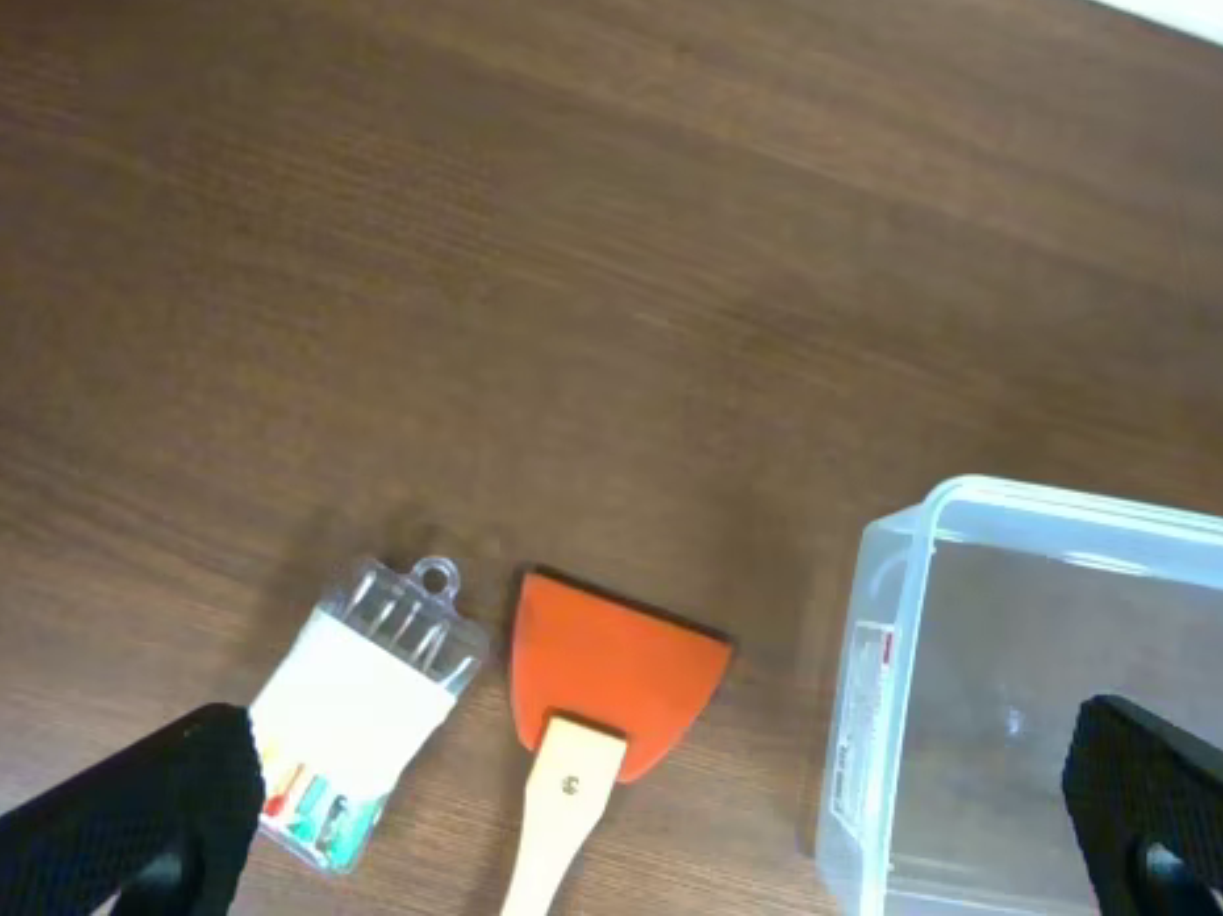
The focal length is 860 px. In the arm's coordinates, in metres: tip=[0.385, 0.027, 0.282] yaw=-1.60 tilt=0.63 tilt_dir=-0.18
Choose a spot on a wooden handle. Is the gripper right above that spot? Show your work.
Wooden handle: pixel (572, 780)
Where the gripper would land: (593, 629)
Offset right in the image ≈ -0.007 m
Offset up in the image ≈ -0.062 m
Image right, in the arm's axes = (cos(yaw), sin(yaw)) = (cos(-1.60), sin(-1.60)) = (-0.029, -1.000)
Image up, in the arm's axes = (-sin(yaw), cos(yaw)) = (1.000, -0.029)
Move = offset right · image right + offset up · image up = -0.007 · (-0.029, -1.000) + (-0.062) · (1.000, -0.029) = (-0.062, 0.009) m
Goal = tip + move = (0.385, 0.027) + (-0.062, 0.009) = (0.323, 0.036) m
Length of the move = √((-0.062)² + 0.009²) = 0.063 m
Lined up (within 0.02 m)? 0.063 ≥ 0.02, so no
